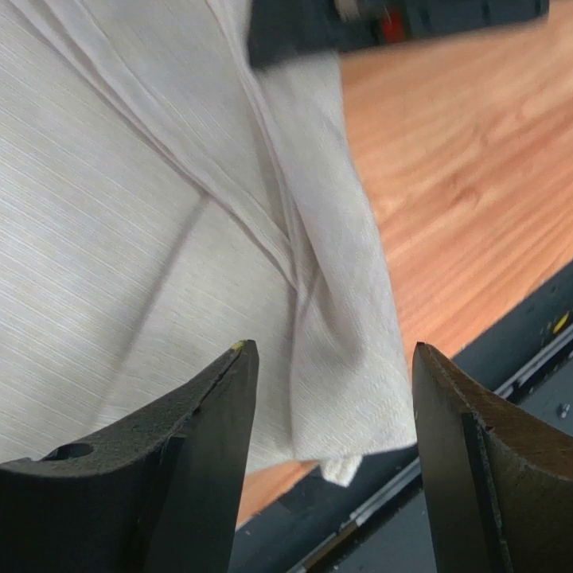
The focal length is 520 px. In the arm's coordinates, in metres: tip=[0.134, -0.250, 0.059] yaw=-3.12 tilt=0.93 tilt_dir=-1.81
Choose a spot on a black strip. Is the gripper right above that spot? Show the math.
Black strip: pixel (303, 518)
Going straight down, the gripper lands at: (285, 339)
Gap right in the picture ~ 0.013 m
Gap up in the picture ~ -0.079 m
Picture right, in the arm's axes = (cos(yaw), sin(yaw)) = (cos(-3.12), sin(-3.12)) = (-1.000, -0.022)
Picture up, in the arm's axes = (-sin(yaw), cos(yaw)) = (0.022, -1.000)
Move = gap right * picture right + gap up * picture up = 0.013 * (-1.000, -0.022) + (-0.079) * (0.022, -1.000) = (-0.015, 0.079) m
Goal = tip + move = (0.134, -0.250) + (-0.015, 0.079) = (0.119, -0.171) m
Length of the move = sqrt((-0.015)**2 + 0.079**2) = 0.080 m
Lined up (within 0.02 m)? 0.080 >= 0.02, so no
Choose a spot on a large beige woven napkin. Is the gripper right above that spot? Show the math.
Large beige woven napkin: pixel (98, 216)
Going straight down, the gripper lands at: (285, 339)
Gap right in the picture ~ -0.069 m
Gap up in the picture ~ 0.046 m
Picture right, in the arm's axes = (cos(yaw), sin(yaw)) = (cos(-3.12), sin(-3.12)) = (-1.000, -0.022)
Picture up, in the arm's axes = (-sin(yaw), cos(yaw)) = (0.022, -1.000)
Move = gap right * picture right + gap up * picture up = -0.069 * (-1.000, -0.022) + 0.046 * (0.022, -1.000) = (0.070, -0.044) m
Goal = tip + move = (0.134, -0.250) + (0.070, -0.044) = (0.204, -0.294) m
Length of the move = sqrt(0.070**2 + (-0.044)**2) = 0.083 m
Lined up (within 0.02 m)? 0.083 >= 0.02, so no
